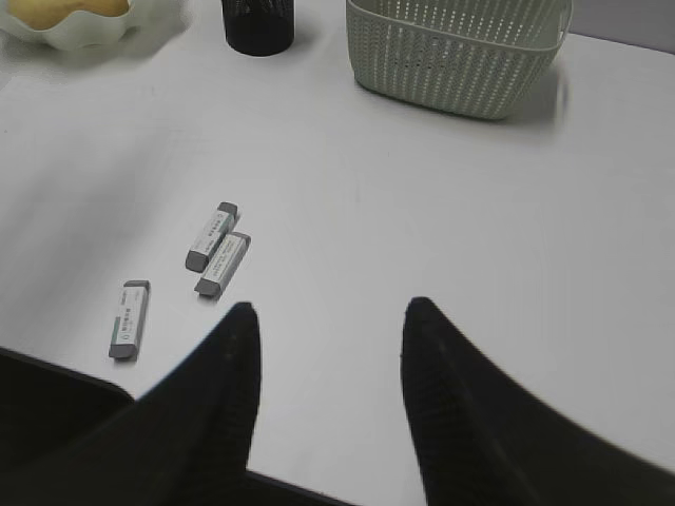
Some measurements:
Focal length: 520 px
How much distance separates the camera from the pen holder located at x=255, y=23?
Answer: 522 mm.
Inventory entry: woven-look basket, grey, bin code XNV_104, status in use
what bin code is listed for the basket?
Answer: The basket's bin code is XNV_104.
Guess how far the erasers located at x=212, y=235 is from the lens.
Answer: 386 mm, roughly.
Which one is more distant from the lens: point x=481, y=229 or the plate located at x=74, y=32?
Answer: The plate located at x=74, y=32 is deeper.
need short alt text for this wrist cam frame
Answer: Black gripper fingers over a white table with three small grey-and-white blocks, a grey basket, a black cup and a wavy-edged dish.
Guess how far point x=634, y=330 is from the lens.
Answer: Maybe 363 mm.
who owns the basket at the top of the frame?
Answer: Can't tell who owns it from a photo.
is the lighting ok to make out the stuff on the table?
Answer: Yes, the lighting is even enough to see the objects on the table clearly.
